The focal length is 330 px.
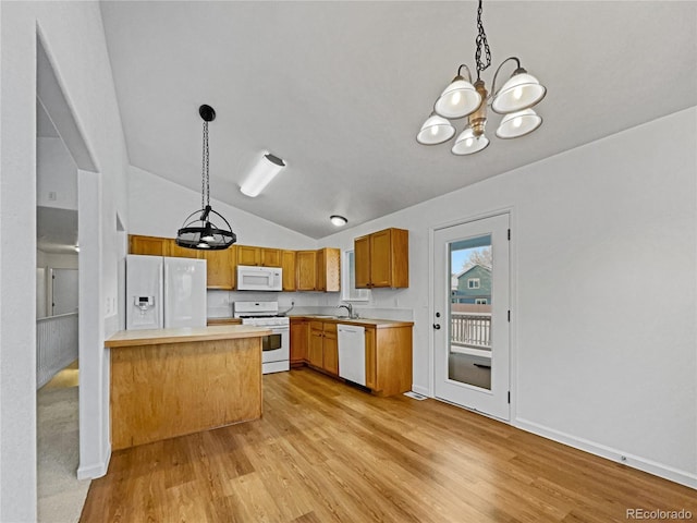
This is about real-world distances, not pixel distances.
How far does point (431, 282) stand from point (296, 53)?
2749 mm

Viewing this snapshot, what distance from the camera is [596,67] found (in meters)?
2.02

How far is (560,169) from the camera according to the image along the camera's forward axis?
2.82 meters

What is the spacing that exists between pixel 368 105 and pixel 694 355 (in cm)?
282

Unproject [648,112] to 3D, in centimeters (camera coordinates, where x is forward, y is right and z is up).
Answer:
(228, 205, 101)

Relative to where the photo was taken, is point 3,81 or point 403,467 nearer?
point 3,81

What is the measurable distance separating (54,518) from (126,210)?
3.75 meters

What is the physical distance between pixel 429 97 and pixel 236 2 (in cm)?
140

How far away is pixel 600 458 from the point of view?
249cm

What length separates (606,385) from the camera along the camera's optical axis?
8.24 feet

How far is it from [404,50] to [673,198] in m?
2.05

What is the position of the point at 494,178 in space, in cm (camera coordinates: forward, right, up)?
(333, 146, 83)

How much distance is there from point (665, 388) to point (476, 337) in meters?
1.49

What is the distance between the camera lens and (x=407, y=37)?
2064mm

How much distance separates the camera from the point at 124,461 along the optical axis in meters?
2.50

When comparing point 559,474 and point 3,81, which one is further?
point 559,474

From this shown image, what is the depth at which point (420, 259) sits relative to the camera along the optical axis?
4.19 metres

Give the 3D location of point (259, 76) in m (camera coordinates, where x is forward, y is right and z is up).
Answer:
(2.63, -0.70, 1.45)

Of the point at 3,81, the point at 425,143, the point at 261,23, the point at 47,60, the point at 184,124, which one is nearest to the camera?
the point at 3,81

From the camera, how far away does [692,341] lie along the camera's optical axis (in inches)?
84.3

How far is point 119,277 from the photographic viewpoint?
3818mm

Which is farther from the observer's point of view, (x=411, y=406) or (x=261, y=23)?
(x=411, y=406)

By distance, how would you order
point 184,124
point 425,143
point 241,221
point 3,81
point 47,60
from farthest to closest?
point 241,221 > point 184,124 > point 425,143 > point 47,60 > point 3,81
